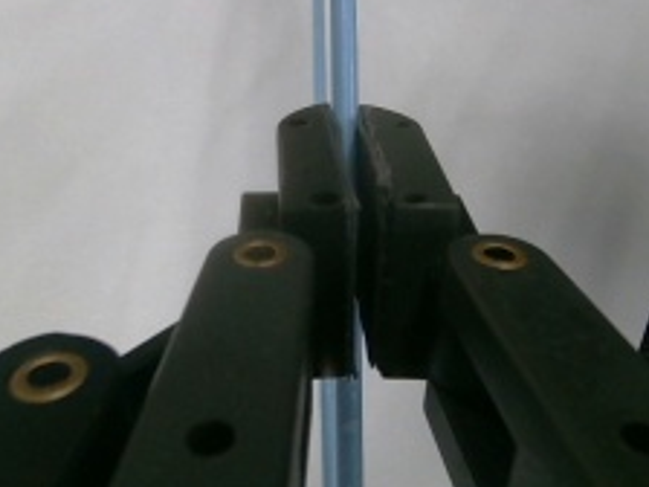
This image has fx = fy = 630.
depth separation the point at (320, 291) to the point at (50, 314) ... 126 mm
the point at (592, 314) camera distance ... 71 mm
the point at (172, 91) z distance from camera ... 266 mm
